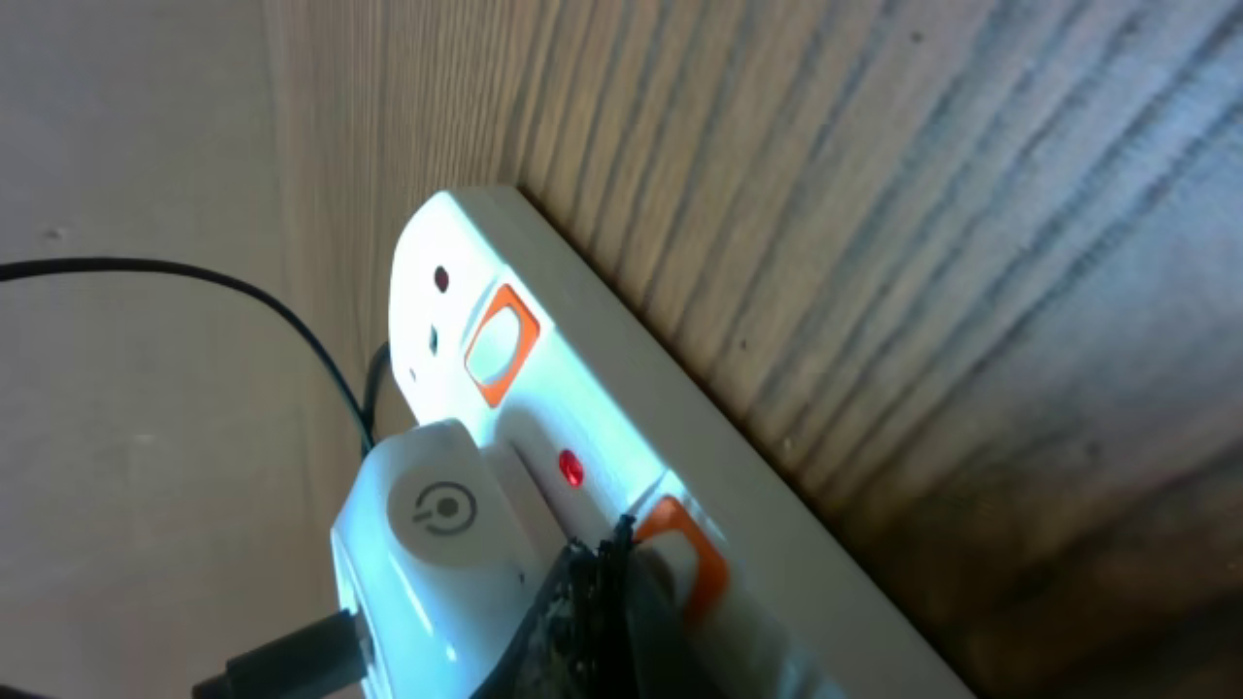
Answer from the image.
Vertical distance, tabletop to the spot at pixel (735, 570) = 0.02 m
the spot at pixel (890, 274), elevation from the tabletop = 0.00 m
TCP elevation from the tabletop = 0.03 m
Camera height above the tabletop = 0.08 m
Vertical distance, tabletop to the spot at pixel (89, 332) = 0.12 m
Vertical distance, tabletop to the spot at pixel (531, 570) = 0.04 m
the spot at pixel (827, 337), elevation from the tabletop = 0.00 m
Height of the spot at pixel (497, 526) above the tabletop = 0.04 m
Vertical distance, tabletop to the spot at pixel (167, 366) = 0.08 m
